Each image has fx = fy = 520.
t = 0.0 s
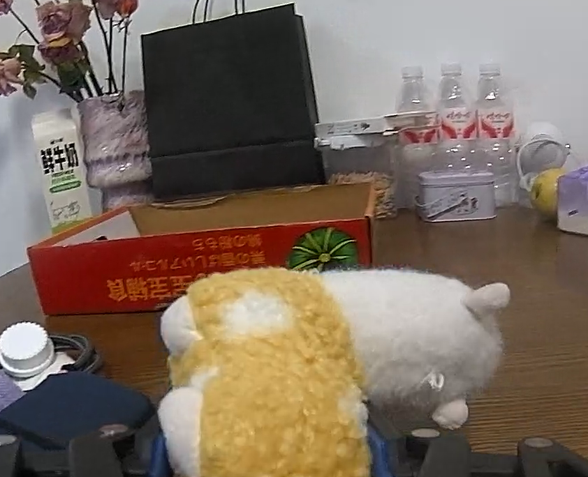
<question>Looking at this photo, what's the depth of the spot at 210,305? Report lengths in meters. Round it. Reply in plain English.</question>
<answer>Approximately 0.14m.</answer>
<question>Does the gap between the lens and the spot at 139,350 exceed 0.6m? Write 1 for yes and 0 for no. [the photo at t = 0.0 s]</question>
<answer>0</answer>
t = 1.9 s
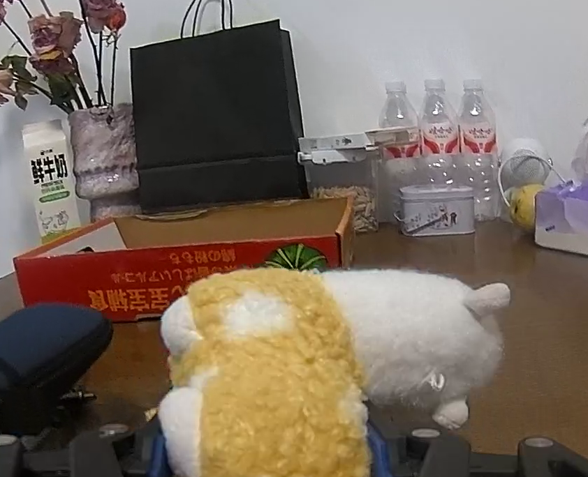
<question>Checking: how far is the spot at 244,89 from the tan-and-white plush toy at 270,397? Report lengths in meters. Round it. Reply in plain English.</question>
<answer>They're about 0.68m apart.</answer>
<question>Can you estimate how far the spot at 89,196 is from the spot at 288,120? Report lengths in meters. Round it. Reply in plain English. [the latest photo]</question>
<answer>My estimate is 0.35m.</answer>
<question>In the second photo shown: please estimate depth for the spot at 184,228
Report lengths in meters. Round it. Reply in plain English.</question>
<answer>That's 0.68m.</answer>
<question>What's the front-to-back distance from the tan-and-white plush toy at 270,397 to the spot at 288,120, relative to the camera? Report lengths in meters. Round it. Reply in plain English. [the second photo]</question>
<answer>I'd say 0.63m.</answer>
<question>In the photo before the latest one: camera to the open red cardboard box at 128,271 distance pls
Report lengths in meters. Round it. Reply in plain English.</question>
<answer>Its depth is about 0.45m.</answer>
